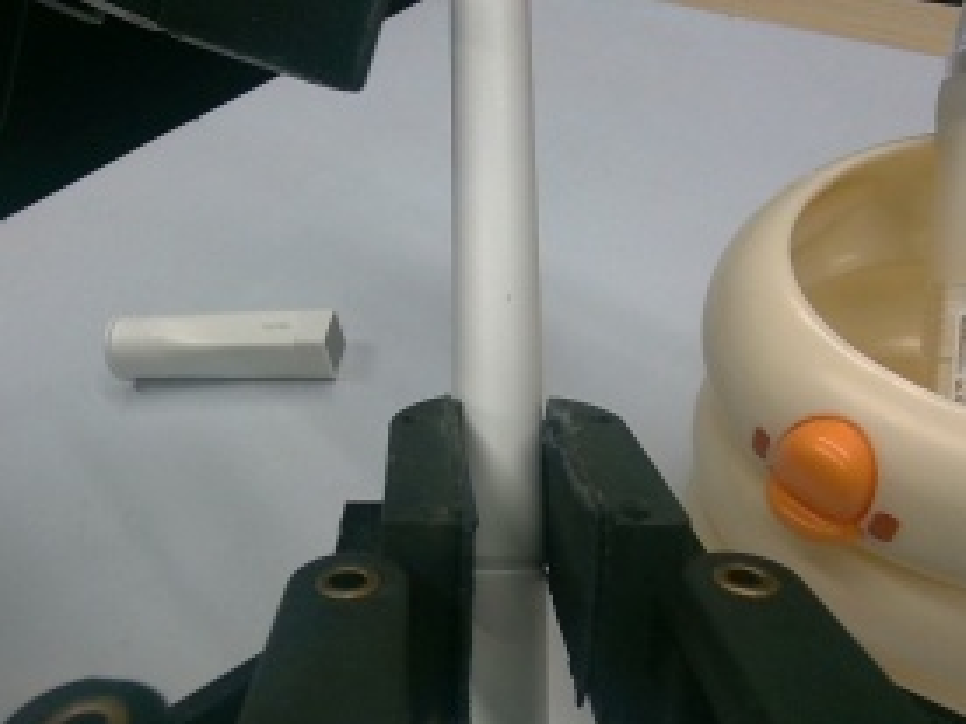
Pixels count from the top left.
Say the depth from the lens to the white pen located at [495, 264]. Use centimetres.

Estimated at 9.4 cm.

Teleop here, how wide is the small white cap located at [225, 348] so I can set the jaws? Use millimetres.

Maybe 25 mm.

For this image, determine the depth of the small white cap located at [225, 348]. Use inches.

Roughly 10.9 in from the viewpoint.

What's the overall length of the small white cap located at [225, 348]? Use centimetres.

9.1 cm.

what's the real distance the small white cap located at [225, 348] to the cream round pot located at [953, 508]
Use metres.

Approximately 0.229 m.

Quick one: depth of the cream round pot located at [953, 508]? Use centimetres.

Maybe 10.8 cm.

